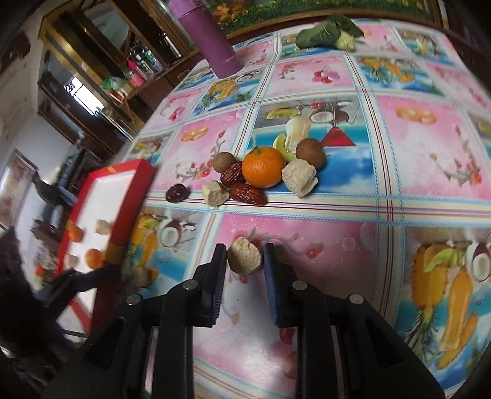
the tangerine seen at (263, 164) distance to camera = 0.137 metres.
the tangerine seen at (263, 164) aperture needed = 0.031 metres.
